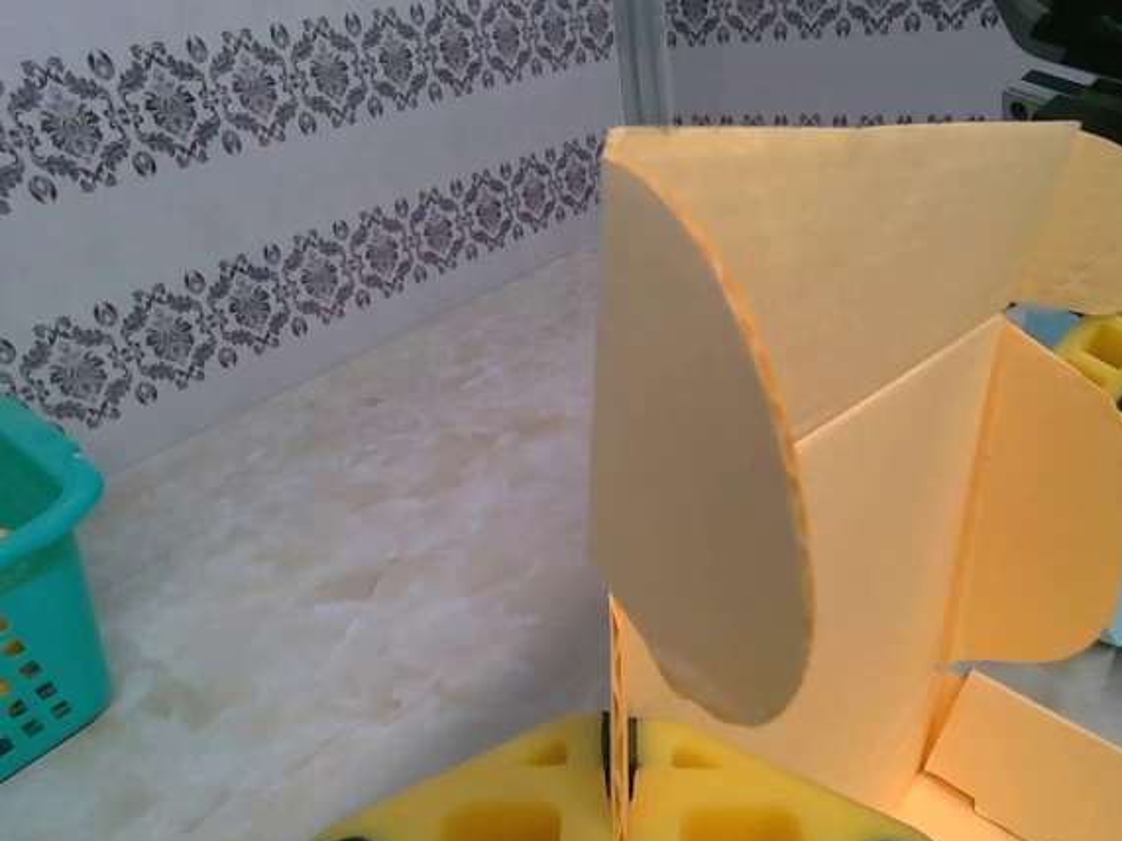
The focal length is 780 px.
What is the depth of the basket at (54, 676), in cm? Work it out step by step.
Real size ≈ 12.9 cm
Edge pixels: (55, 431), (55, 745)
Size in pixels = 745 - 431 = 314 px
Depth = focal length * real size / size in pixels = 780 * 12.9 / 314 = 32.0 cm
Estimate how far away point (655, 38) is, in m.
0.76
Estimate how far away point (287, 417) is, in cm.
55.1
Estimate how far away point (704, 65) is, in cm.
74.9
